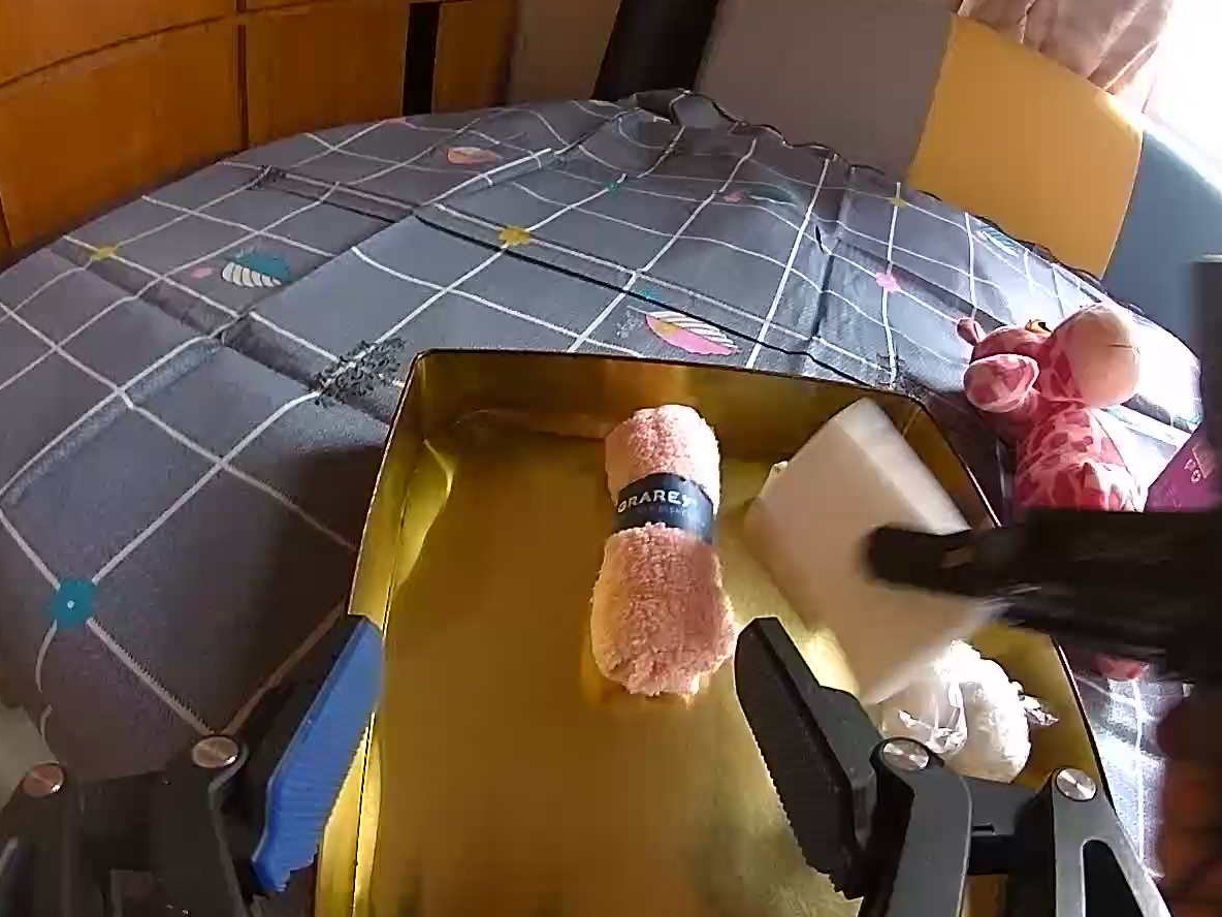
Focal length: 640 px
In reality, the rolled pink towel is 1.8 inches wide.
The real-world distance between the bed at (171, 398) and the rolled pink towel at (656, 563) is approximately 11.1 inches.
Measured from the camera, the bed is 12.5 inches away.
